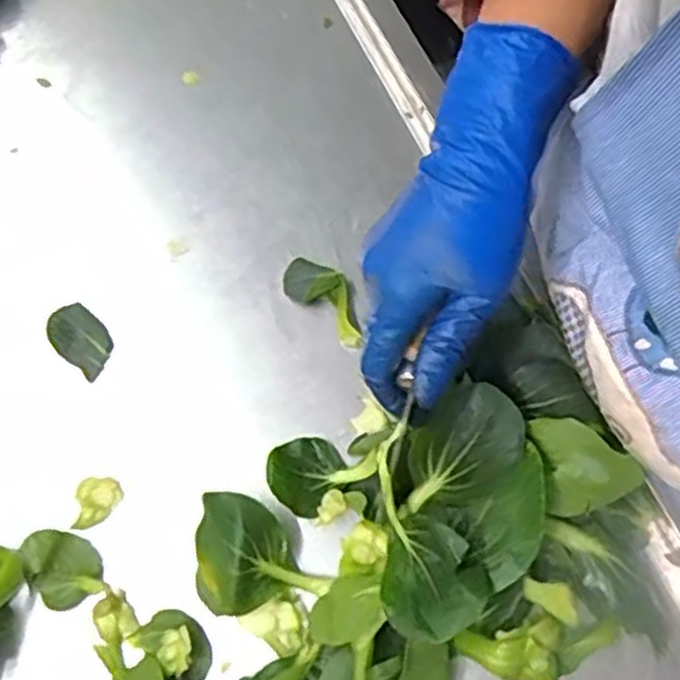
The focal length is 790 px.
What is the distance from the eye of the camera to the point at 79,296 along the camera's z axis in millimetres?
475

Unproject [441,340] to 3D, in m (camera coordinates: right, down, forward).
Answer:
(0.044, 0.000, 0.342)

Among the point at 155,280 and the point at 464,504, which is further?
the point at 155,280

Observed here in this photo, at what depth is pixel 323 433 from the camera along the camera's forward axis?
1.447 ft

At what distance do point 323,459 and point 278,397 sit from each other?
44mm

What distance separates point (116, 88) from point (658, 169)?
1.236ft

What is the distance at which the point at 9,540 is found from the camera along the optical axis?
433mm

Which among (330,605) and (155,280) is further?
(155,280)

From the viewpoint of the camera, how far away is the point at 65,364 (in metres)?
0.463

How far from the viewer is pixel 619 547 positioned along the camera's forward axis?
399 mm

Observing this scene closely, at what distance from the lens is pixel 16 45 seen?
0.543 metres

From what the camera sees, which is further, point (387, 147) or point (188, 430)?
point (387, 147)

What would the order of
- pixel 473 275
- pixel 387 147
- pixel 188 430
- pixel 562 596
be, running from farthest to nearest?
pixel 387 147 > pixel 188 430 > pixel 562 596 > pixel 473 275

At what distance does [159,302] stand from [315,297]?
0.312 feet

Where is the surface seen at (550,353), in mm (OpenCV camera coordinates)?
(111, 7, 418)

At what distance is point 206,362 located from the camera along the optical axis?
1.505 feet

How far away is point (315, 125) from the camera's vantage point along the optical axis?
51.0 cm

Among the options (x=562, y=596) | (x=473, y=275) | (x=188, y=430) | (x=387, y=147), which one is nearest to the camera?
(x=473, y=275)

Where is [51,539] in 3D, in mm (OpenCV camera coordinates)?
(-151, 104, 420)

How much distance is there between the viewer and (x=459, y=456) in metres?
0.400

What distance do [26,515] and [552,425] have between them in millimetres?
284

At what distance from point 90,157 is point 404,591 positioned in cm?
32.8

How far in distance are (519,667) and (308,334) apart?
204mm
